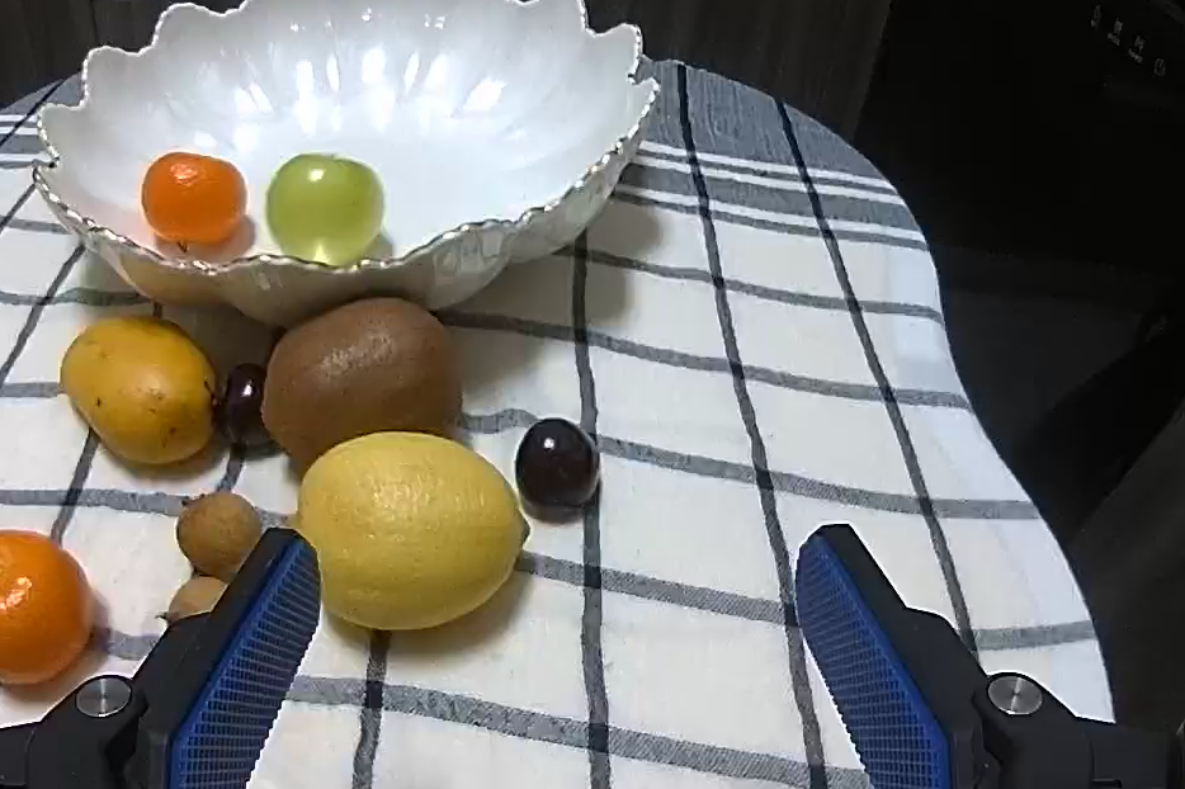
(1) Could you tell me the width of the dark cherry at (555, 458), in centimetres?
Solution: Roughly 2.5 cm
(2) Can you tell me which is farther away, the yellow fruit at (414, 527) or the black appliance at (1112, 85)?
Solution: The black appliance
